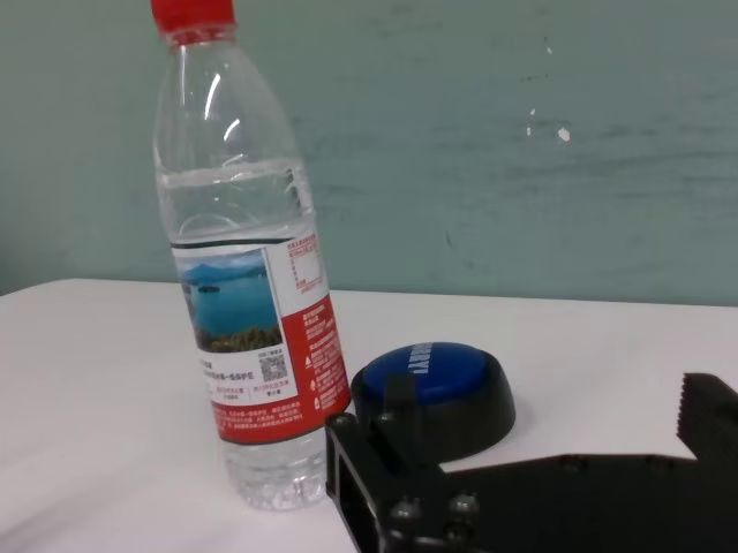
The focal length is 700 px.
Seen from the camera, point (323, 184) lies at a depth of sixty-four centimetres.
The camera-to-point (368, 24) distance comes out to fifty-six centimetres.
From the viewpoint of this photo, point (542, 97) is fifty centimetres away.
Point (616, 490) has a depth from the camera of eleven centimetres.
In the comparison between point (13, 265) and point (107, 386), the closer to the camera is point (107, 386).
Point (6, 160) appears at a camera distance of ninety-six centimetres.
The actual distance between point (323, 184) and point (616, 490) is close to fifty-five centimetres.
